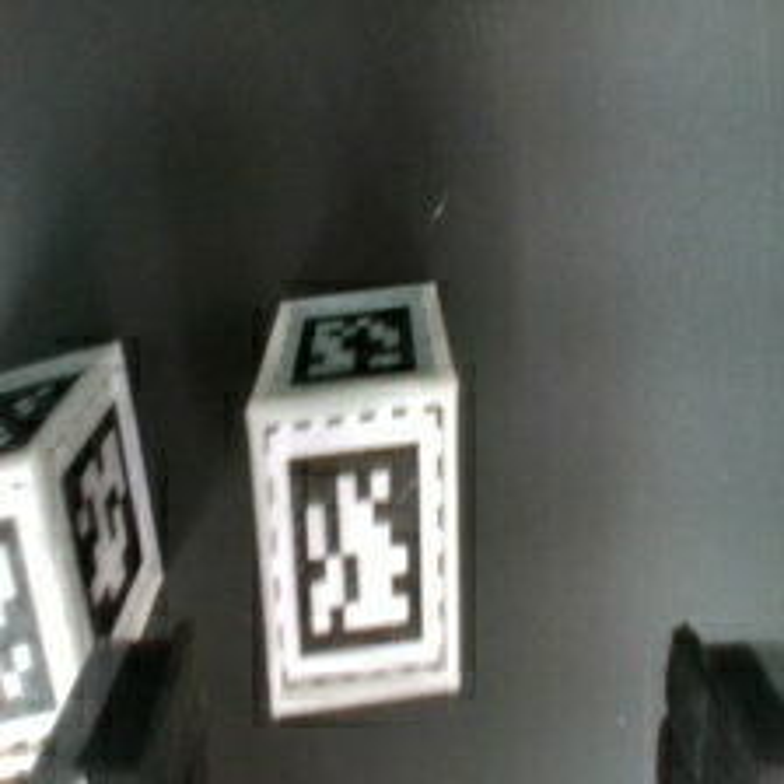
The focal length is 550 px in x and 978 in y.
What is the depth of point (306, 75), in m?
0.100
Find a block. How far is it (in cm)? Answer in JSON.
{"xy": [351, 411], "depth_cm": 8.1}
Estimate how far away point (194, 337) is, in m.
0.109
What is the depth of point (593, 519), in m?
0.121
